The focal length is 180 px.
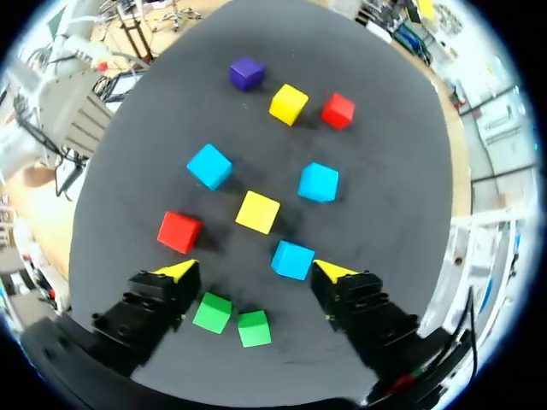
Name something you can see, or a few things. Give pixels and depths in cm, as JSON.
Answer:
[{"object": "green cubes", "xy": [213, 313], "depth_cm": 14.1}]

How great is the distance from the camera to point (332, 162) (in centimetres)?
20.2

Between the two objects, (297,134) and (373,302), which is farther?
(297,134)

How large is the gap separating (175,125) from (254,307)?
22.9 centimetres

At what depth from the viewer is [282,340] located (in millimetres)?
174

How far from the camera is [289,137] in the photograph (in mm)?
198

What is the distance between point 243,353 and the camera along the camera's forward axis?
16.7 cm

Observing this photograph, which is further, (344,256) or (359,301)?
(344,256)

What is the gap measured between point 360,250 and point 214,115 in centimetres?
24.1

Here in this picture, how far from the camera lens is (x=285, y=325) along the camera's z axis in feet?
0.58

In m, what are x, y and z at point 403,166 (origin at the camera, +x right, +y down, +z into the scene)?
(0.226, -0.051, 0.220)

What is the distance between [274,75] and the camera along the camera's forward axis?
0.676ft

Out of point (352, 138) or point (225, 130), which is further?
point (352, 138)

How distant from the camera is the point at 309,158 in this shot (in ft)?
0.65

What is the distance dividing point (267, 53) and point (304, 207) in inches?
9.28

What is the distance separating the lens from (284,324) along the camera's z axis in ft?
0.58

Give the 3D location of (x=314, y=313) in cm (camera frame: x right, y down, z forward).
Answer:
(6.5, 13.9, 18.2)

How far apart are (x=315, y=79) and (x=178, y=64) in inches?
8.11
